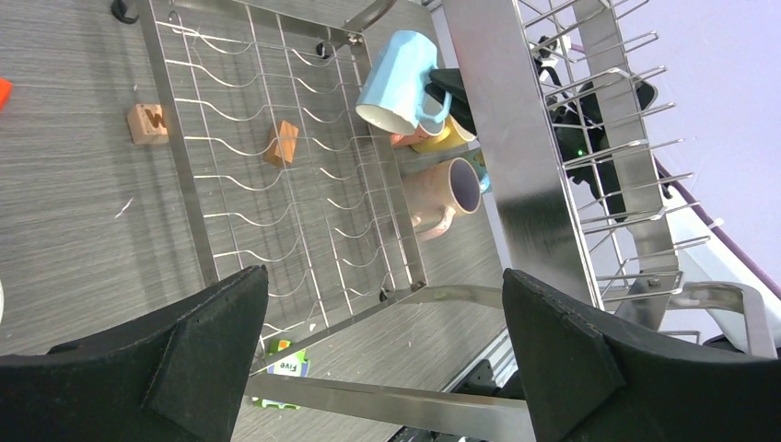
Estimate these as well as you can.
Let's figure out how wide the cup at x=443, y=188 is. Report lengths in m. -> 0.120 m
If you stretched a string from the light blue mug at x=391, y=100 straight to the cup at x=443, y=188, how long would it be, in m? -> 0.165 m
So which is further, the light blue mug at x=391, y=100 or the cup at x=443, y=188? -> the cup
